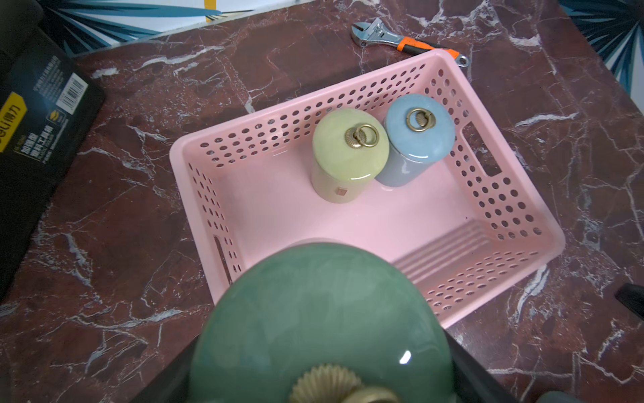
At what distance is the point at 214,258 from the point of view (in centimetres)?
20.0

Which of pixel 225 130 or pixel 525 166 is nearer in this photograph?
pixel 225 130

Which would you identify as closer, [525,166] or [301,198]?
[301,198]

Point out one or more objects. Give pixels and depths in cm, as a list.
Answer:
- pink basket (501,195): 27.8 cm
- green tea canister (320,314): 6.3 cm

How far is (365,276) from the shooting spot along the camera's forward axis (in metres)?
0.068

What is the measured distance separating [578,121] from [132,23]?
73.8cm

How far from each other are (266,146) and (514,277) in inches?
11.79

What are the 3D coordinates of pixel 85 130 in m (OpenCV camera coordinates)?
(-0.305, -0.085, 0.291)

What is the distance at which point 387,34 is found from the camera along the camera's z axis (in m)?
0.377

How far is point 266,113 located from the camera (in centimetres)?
23.7

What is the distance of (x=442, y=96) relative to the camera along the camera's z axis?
11.82 inches

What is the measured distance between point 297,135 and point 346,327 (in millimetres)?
261

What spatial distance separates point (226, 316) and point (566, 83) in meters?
0.621

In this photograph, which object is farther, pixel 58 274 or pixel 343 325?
pixel 58 274

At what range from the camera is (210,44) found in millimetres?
351

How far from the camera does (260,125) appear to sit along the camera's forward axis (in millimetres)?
251

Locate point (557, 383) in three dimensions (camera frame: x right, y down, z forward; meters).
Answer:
(0.294, 0.213, 0.280)

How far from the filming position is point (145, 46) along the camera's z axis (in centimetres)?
33.8
